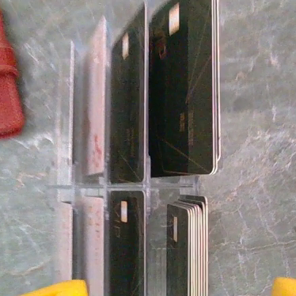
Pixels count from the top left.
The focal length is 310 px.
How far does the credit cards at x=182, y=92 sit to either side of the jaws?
Right: 0.2 centimeters
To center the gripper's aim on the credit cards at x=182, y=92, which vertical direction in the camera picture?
Up
